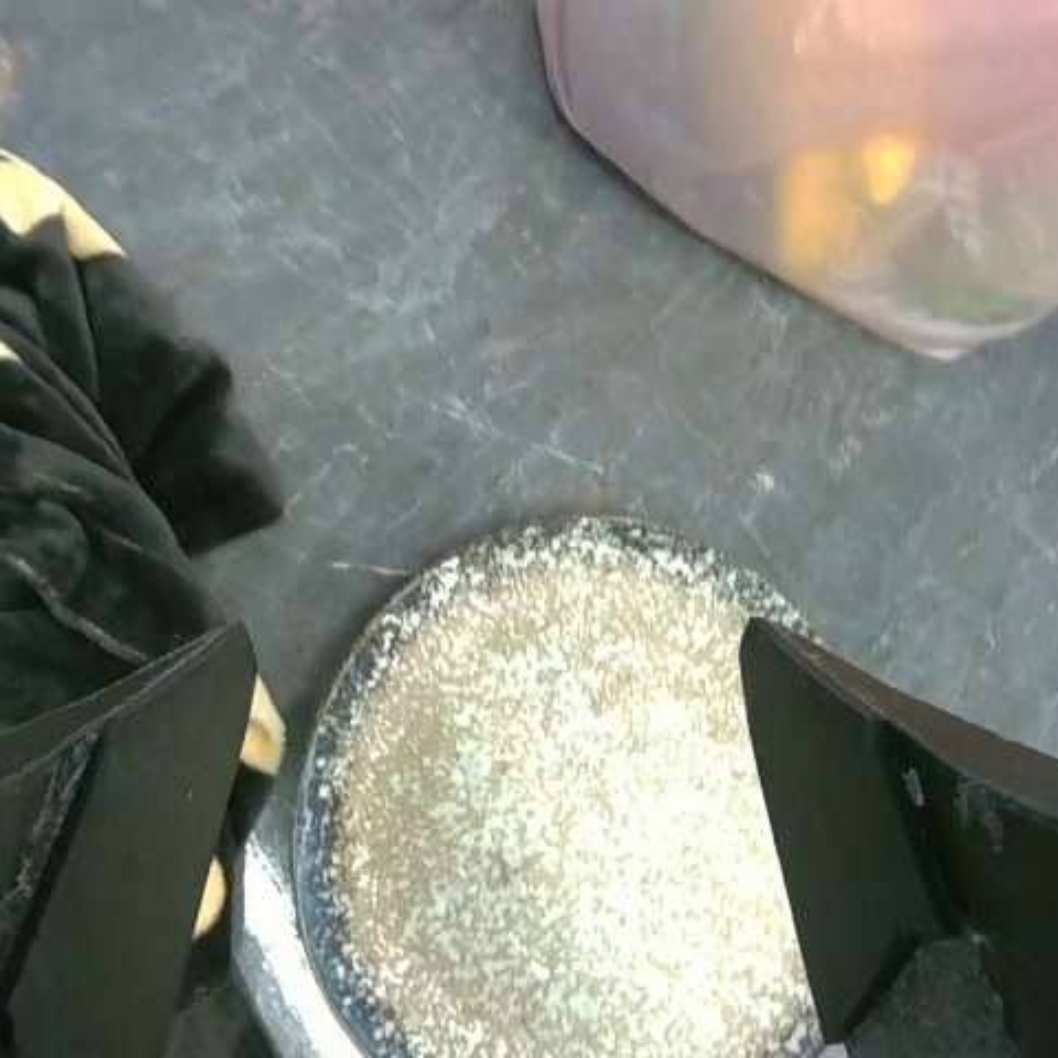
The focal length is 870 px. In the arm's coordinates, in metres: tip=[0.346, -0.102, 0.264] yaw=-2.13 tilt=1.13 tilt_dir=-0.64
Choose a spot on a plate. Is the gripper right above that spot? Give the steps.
Plate: pixel (558, 728)
Spot straight below the gripper: (411, 706)
Offset right in the image ≈ 0.067 m
Offset up in the image ≈ -0.010 m
Image right, in the arm's axes = (cos(yaw), sin(yaw)) = (cos(-2.13), sin(-2.13)) = (-0.531, -0.848)
Image up, in the arm's axes = (-sin(yaw), cos(yaw)) = (0.848, -0.531)
Move = offset right * image right + offset up * image up = 0.067 * (-0.531, -0.848) + (-0.010) * (0.848, -0.531) = (-0.044, -0.052) m
Target = tip + move = (0.346, -0.102) + (-0.044, -0.052) = (0.302, -0.154) m
Distance to move = sqrt((-0.044)^2 + (-0.052)^2) = 0.068 m
Lined up (within 0.02 m)? 0.068 >= 0.02, so no
